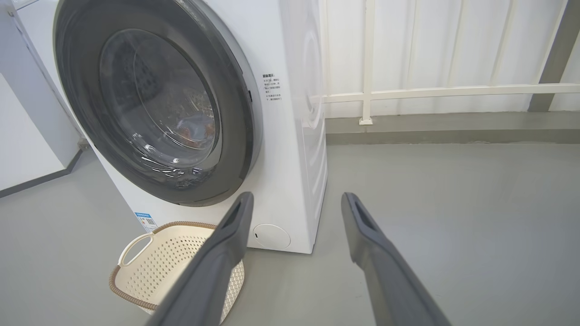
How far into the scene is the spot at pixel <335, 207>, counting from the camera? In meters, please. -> 0.788 m.
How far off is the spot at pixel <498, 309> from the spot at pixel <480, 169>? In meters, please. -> 0.619 m.
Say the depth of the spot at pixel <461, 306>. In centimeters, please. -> 45.2 cm.
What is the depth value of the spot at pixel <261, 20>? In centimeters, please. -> 33.8 cm.
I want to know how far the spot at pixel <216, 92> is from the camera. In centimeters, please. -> 37.8 cm.
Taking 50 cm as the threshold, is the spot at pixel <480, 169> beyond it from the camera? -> Yep.
